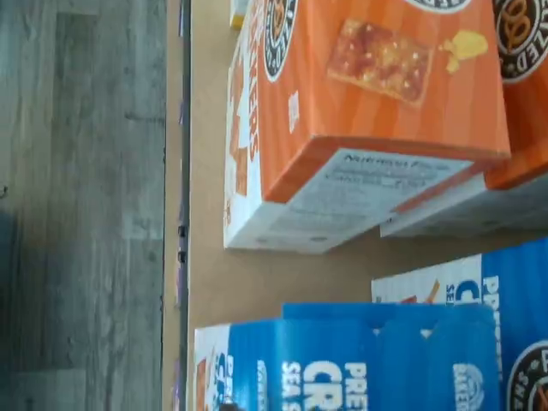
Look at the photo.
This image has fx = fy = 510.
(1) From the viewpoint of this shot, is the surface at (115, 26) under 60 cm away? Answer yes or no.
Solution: No
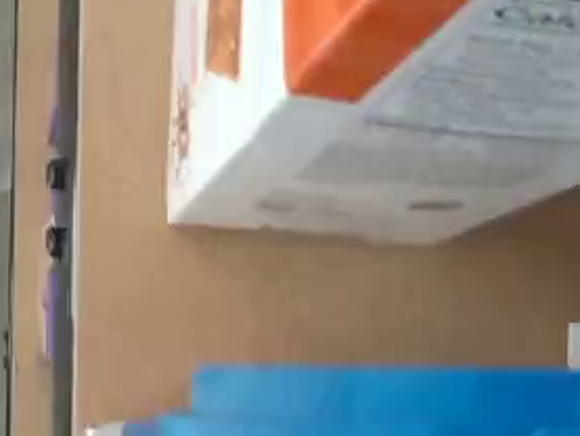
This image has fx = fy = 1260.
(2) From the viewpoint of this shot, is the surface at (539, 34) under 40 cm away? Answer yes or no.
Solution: Yes
